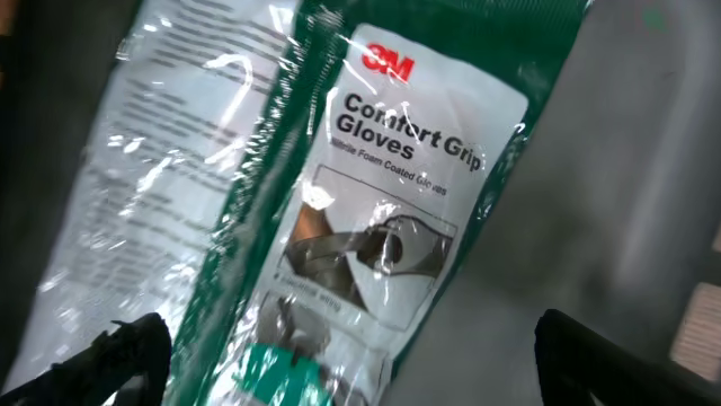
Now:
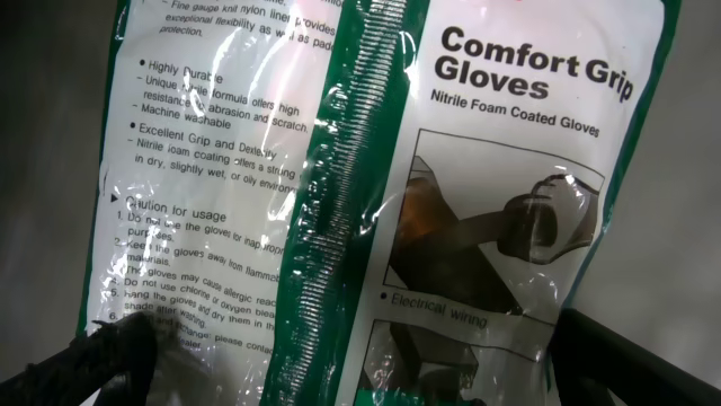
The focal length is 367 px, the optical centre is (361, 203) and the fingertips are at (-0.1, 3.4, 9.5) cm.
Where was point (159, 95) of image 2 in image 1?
[138, 106]
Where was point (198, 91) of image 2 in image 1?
[166, 108]
